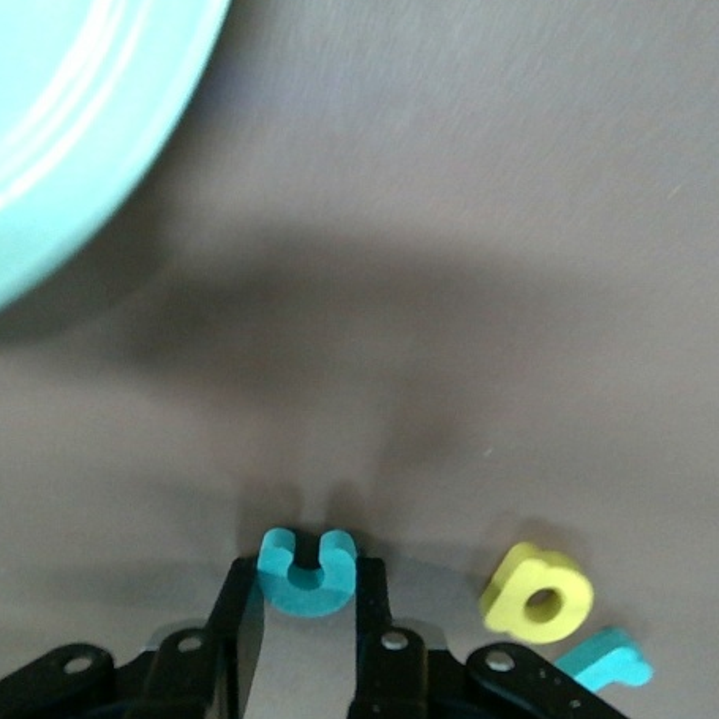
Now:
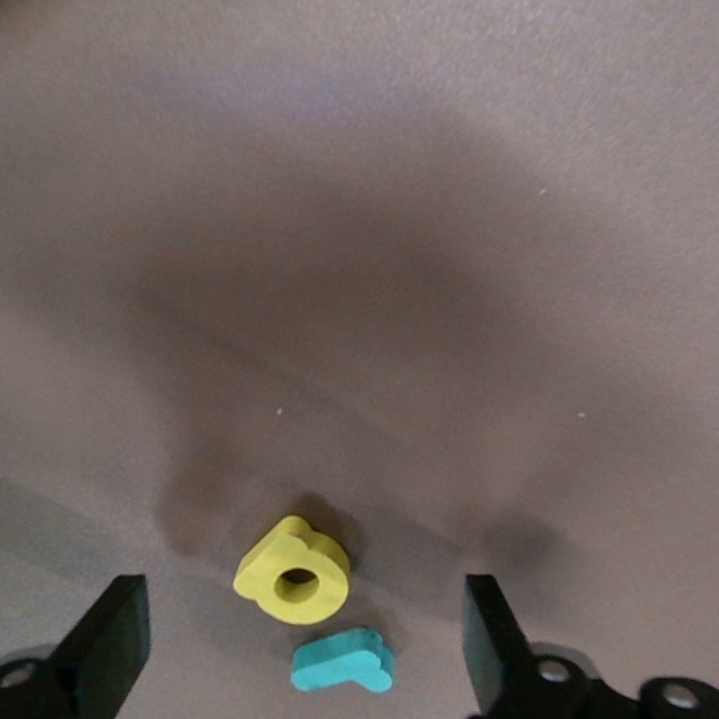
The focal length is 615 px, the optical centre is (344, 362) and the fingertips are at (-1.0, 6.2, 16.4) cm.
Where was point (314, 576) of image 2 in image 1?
[557, 592]
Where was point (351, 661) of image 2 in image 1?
[608, 662]
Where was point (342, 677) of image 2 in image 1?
[604, 680]
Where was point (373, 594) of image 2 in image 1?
[610, 594]
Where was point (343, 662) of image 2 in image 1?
[601, 666]
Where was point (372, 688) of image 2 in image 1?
[635, 683]
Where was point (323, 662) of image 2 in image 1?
[583, 671]
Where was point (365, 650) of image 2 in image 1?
[616, 648]
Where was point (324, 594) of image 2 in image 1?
[571, 606]
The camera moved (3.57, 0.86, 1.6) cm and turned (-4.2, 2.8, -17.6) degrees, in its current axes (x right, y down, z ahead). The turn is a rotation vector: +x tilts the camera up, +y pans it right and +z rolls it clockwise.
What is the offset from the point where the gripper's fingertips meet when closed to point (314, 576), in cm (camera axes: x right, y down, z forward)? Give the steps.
In image 1: (557, 592)
Lens distortion: small
Without the rotation = (557, 592) rotated by (4.2, -2.8, 17.6) degrees = (450, 587)
Parallax in x = 450 - 314 = 136 px
Pixels from centre = 450 - 344 = 106 px
Depth = (focal length * move right - pixels from centre * move ahead) / parallax = (615 * 3.57 - 106 * 1.6) / 136 = (2195.55 - 169.6) / 136 = 2025.95 / 136 = 14.9 cm
Right of the camera = (x - centre x) * depth / focal length = (314 - 344) * 14.9 / 615 = -0.7 cm
Down from the camera = (y - centre y) * depth / focal length = (576 - 362) * 14.9 / 615 = 5.2 cm
From the fingertips = (right, down, depth) - fingertips = (-0.7, 5.2, 14.9) - (-1.0, 6.2, 16.4) = (0.3, -1.0, -1.5) cm
Is that point where the fingertips would close? maybe
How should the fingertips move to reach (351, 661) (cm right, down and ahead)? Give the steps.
In image 1: (608, 662)
Lens distortion: small
Without the rotation = (608, 662) rotated by (4.2, -2.8, 17.6) degrees = (475, 662)
Parallax in x = 475 - 351 = 124 px
Pixels from centre = 475 - 344 = 131 px
Depth = (focal length * move right - pixels from centre * move ahead) / parallax = (615 * 3.57 - 131 * 1.6) / 124 = (2195.55 - 209.6) / 124 = 1985.95 / 124 = 16.0 cm
Right of the camera = (x - centre x) * depth / focal length = (351 - 344) * 16.0 / 615 = 0.2 cm
Down from the camera = (y - centre y) * depth / focal length = (661 - 362) * 16.0 / 615 = 7.8 cm
From the fingertips = (right, down, depth) - fingertips = (0.2, 7.8, 16.0) - (-1.0, 6.2, 16.4) = (1.2, 1.6, -0.4) cm
Is that point where the fingertips would close? maybe
